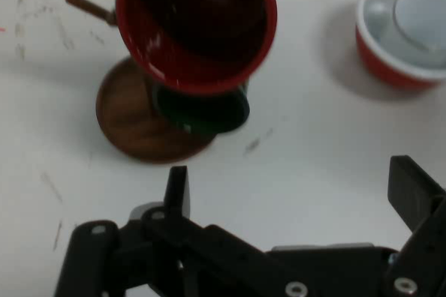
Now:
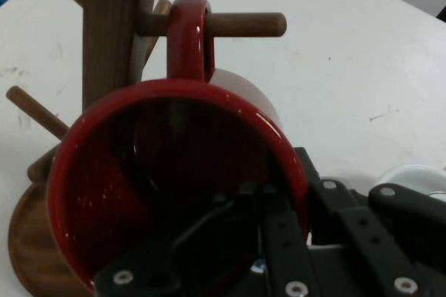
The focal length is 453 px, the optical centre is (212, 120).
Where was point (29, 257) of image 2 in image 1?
[113, 132]
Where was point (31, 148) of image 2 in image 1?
[83, 62]
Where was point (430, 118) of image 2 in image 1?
out of view
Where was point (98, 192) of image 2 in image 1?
[144, 28]
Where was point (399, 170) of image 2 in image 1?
out of view
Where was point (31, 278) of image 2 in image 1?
[120, 145]
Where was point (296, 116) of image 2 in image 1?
out of view
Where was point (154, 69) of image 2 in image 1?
out of view
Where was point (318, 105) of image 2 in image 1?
out of view
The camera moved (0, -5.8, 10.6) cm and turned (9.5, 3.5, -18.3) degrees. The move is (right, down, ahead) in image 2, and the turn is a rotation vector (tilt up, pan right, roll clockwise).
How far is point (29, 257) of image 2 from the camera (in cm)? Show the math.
In image 1: (113, 132)
Lens distortion: small
With the camera's turn undone = (113, 132) rotated by (-9.5, -3.5, 18.3) degrees = (72, 170)
Disparity in y = 170 − 257 = -87 px
Pixels from centre = 170 − 120 = 50 px
Depth = (focal length × move down − pixels from centre × move ahead) / disparity = (453 × (-5.8) − 50 × 10.6) / (-87) = (-2627.4 − 530) / (-87) = -3157.4 / (-87) = 36.3 cm
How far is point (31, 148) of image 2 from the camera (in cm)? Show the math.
In image 1: (83, 62)
Lens distortion: small
With the camera's turn undone = (83, 62) rotated by (-9.5, -3.5, 18.3) degrees = (68, 94)
Disparity in y = 94 − 148 = -54 px
Pixels from centre = 94 − 120 = -26 px
Depth = (focal length × move down − pixels from centre × move ahead) / disparity = (453 × (-5.8) − (-26) × 10.6) / (-54) = (-2627.4 − (-275.6)) / (-54) = -2351.8 / (-54) = 43.6 cm
